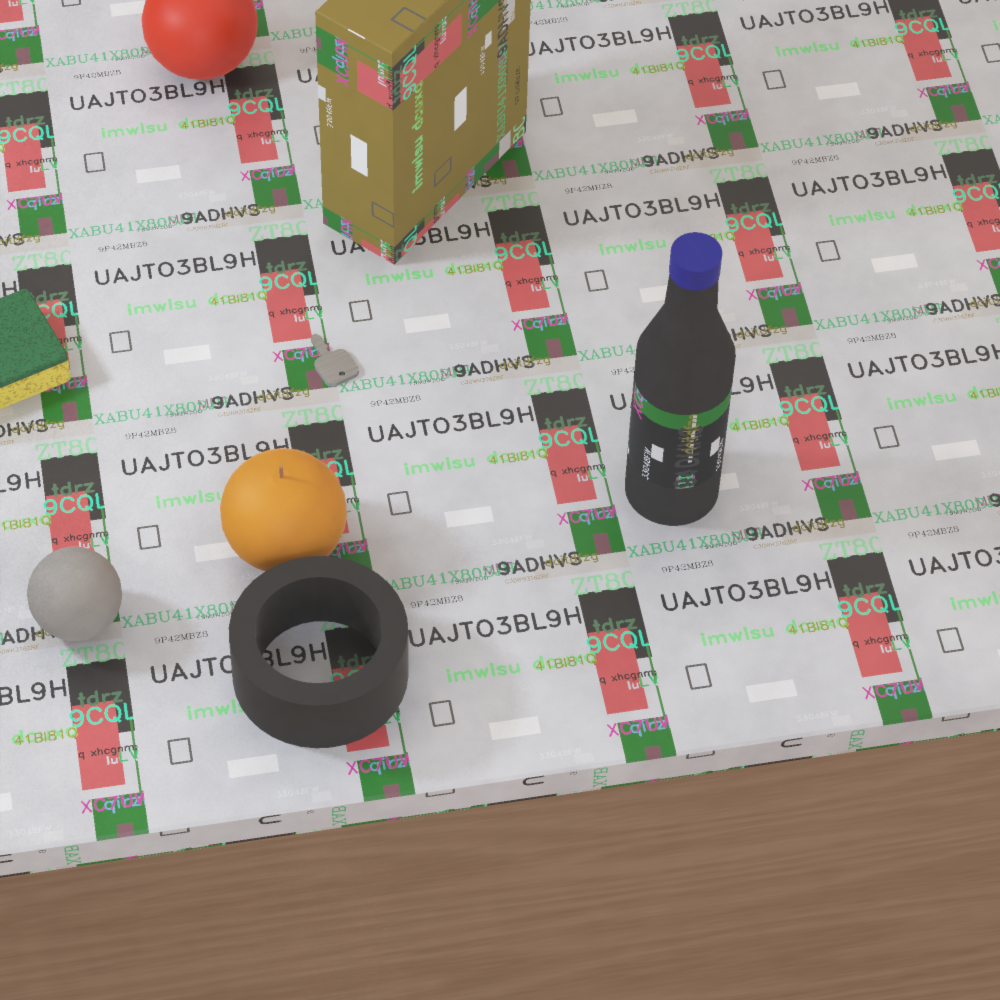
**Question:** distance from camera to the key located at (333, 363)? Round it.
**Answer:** 211 cm.

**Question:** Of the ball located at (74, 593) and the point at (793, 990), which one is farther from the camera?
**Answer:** The point at (793, 990).

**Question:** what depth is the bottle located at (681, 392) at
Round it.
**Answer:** 193 cm.

